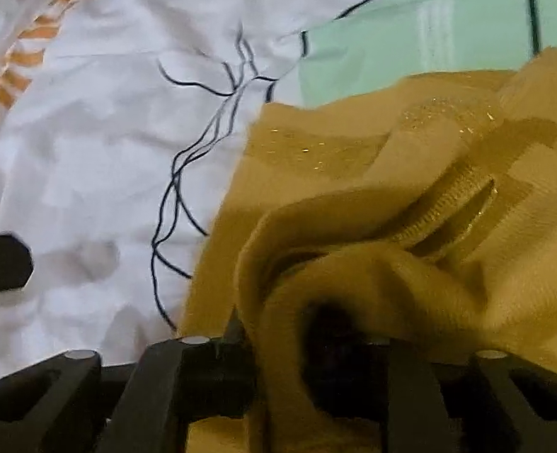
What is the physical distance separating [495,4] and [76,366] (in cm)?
22.5

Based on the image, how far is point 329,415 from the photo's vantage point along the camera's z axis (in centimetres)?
10.7

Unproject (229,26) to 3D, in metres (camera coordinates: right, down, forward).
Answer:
(-0.032, -0.128, 0.323)

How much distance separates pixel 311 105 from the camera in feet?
0.834

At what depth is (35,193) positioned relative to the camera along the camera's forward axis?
0.299 m

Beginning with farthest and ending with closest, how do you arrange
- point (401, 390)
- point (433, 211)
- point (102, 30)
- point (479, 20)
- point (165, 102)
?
point (102, 30)
point (165, 102)
point (479, 20)
point (433, 211)
point (401, 390)

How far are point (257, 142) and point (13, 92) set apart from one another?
0.935 feet

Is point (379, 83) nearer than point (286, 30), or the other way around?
point (379, 83)

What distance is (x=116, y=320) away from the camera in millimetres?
224

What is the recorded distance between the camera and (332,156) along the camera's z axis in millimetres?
213

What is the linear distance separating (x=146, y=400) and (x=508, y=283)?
80 mm

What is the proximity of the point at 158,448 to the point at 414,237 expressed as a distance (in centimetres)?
7.8

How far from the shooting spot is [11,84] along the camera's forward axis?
41.0 cm

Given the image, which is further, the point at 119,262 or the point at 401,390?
the point at 119,262

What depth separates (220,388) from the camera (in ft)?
0.328

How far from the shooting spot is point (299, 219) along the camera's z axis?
12.1 cm

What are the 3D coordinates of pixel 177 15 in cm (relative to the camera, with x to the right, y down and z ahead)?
(-7.2, -14.8, 35.0)

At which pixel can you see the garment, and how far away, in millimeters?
(521,263), 111 millimeters
